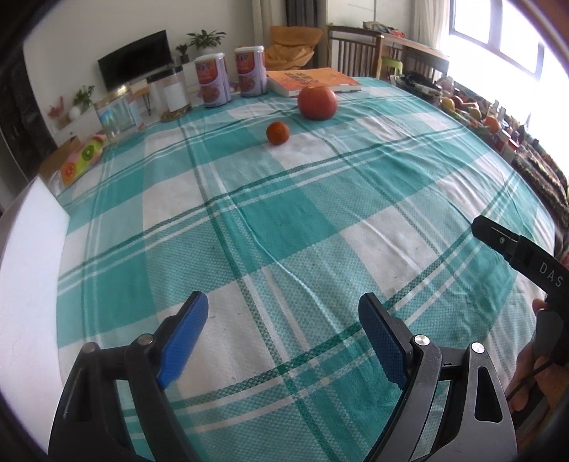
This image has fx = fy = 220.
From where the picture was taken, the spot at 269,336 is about 6 inches away.
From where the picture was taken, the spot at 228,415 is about 4 inches away.
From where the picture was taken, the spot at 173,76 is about 13 inches away.
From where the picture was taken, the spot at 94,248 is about 8 inches away.
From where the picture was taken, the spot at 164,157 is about 11 inches away.
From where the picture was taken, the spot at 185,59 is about 69 inches away.
